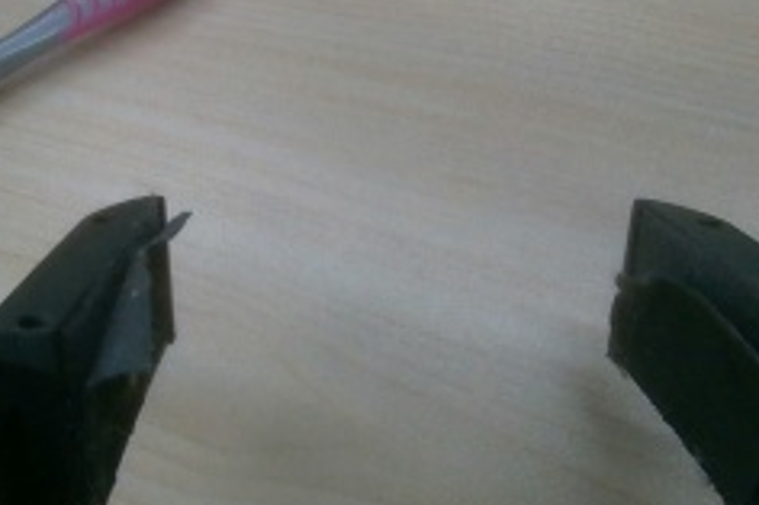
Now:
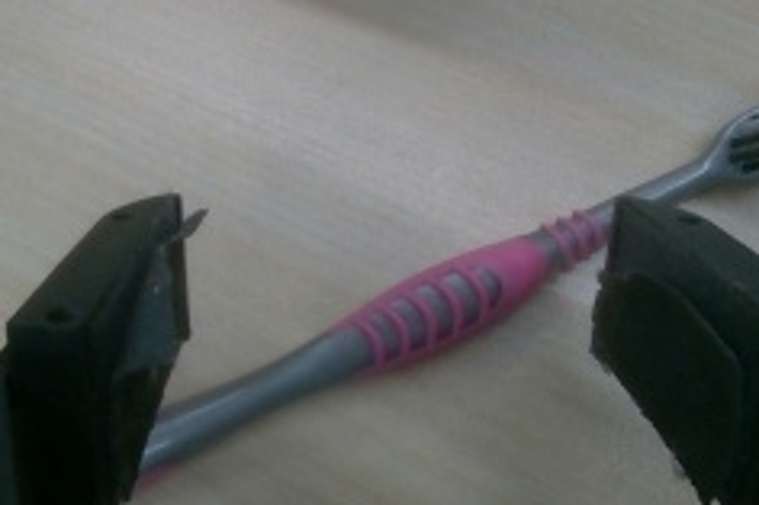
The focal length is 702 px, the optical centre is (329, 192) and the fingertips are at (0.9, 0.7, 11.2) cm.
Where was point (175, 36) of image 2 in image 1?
out of view
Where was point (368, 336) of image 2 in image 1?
[75, 9]
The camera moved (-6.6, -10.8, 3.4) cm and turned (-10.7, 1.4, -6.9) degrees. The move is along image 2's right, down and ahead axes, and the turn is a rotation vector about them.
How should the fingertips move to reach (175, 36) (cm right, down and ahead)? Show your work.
Same point in image 1: out of view, so can't triangulate
Estimated depth ≈ 15.5 cm
Right of the camera = (x - centre x) × depth / focal length = (175 - 329) × 15.5 / 702 = -3.4 cm
Down from the camera = (y - centre y) × depth / focal length = (36 - 192) × 15.5 / 702 = -3.4 cm
From the fingertips = (right, down, depth) - fingertips = (-3.4, -3.4, 15.5) - (0.9, 0.7, 11.2) = (-4.3, -4.1, 4.3) cm
If I closed now, would that point be between the fingertips? no
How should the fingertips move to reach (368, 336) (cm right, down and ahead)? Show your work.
Same point in image 1: (75, 9)
Lens distortion: small
Corrected for the turn = (75, 9) rotated by (10.7, -1.4, 6.9) degrees = (70, -176)
Shift in y = -176 - 336 = -512 px
Pixels from centre = -176 - 192 = -368 px
Depth = (focal length × move down - pixels from centre × move ahead) / shift = (702 × (-10.8) - (-368) × 3.4) / (-512) = (-7581.6 - (-1251.2)) / (-512) = -6330.4 / (-512) = 12.4 cm
Right of the camera = (x - centre x) × depth / focal length = (368 - 329) × 12.4 / 702 = 0.7 cm
Down from the camera = (y - centre y) × depth / focal length = (336 - 192) × 12.4 / 702 = 2.5 cm
From the fingertips = (right, down, depth) - fingertips = (0.7, 2.5, 12.4) - (0.9, 0.7, 11.2) = (-0.2, 1.8, 1.2) cm
If I closed now, would that point be between the fingertips? no
